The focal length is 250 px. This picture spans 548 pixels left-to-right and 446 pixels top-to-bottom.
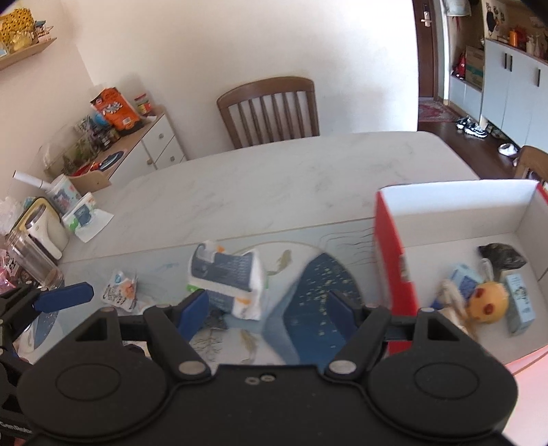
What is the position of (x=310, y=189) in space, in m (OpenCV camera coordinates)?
(0.076, -0.082, 0.454)

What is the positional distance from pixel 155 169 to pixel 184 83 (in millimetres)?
444

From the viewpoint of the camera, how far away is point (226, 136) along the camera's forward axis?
122.9 cm

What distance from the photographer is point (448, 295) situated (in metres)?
0.211

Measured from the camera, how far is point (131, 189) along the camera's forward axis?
2.087 feet

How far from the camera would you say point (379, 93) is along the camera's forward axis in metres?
1.019

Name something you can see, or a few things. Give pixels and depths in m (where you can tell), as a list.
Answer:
- red box [390, 261]: 0.238 m
- blue-and-white tissue pack [226, 274]: 0.301 m
- low cabinet [150, 143]: 0.980 m
- pale blue carton [520, 302]
- black pouch [501, 256]
- yellow ball [488, 305]

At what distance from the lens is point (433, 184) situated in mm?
245

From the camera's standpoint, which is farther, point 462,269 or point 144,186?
point 144,186

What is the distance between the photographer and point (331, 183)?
45.2 cm

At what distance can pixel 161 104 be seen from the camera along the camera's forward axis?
1.086 metres

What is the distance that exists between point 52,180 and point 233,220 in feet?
2.567

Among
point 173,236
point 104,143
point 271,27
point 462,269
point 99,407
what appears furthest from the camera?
point 104,143

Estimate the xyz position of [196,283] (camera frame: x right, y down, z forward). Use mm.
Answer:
(-97, 66, 331)

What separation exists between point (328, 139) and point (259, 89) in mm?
641

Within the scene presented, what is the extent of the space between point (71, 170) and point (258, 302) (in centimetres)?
95.8

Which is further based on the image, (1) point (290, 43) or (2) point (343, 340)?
(1) point (290, 43)

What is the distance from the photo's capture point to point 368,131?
3.836 ft
